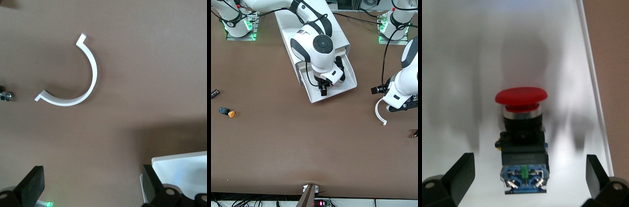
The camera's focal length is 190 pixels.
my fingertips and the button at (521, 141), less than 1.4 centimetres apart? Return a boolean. false
